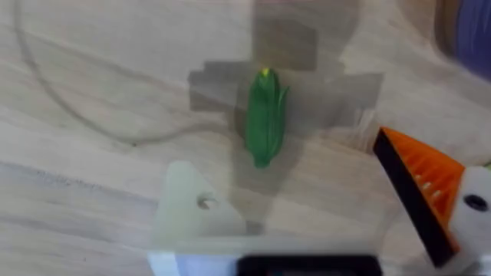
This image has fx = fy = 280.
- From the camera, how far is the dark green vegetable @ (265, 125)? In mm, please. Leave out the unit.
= 245
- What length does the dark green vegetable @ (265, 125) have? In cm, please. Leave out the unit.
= 8.9
